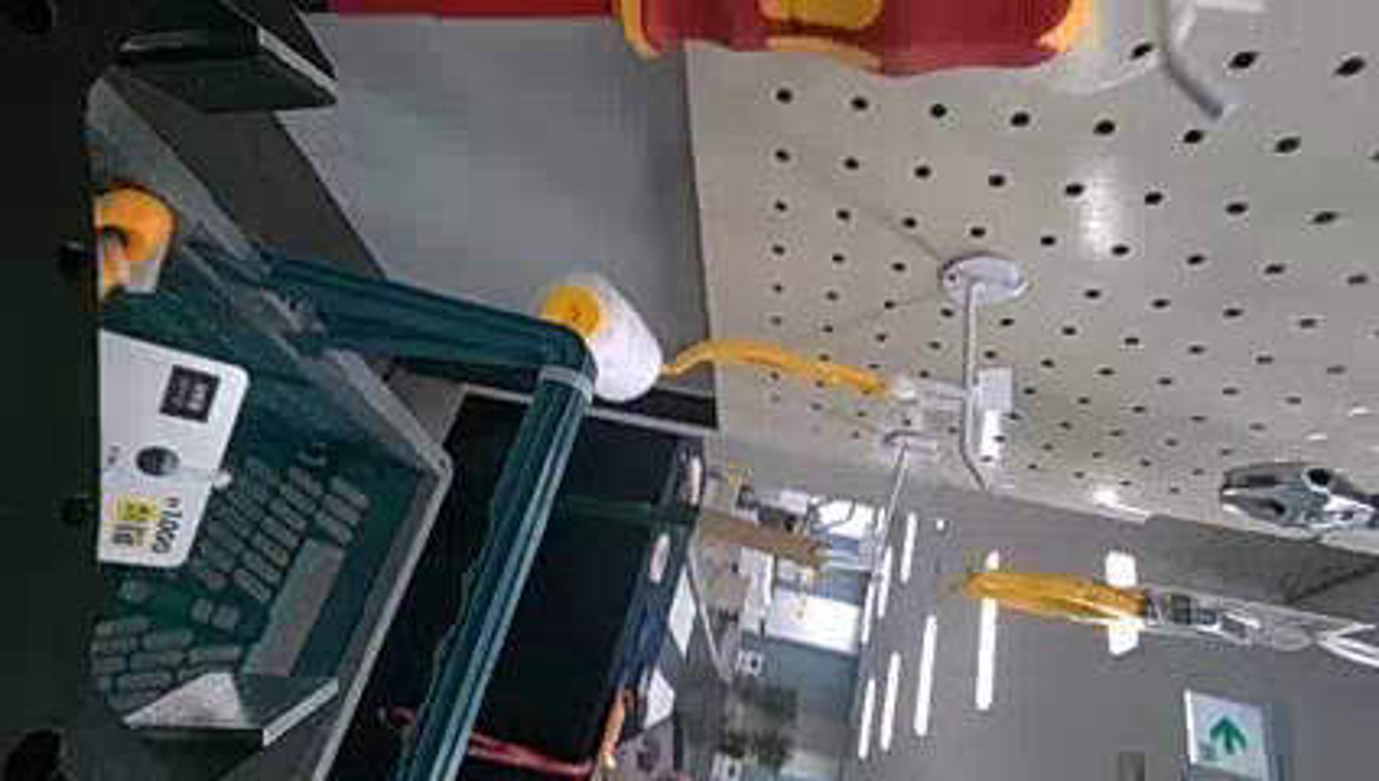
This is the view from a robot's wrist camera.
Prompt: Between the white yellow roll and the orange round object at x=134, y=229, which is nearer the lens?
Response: the orange round object

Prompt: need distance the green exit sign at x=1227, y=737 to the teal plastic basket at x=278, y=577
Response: 2974 mm

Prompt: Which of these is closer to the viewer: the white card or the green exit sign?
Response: the white card

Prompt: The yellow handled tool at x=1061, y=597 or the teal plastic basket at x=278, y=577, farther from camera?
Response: the yellow handled tool

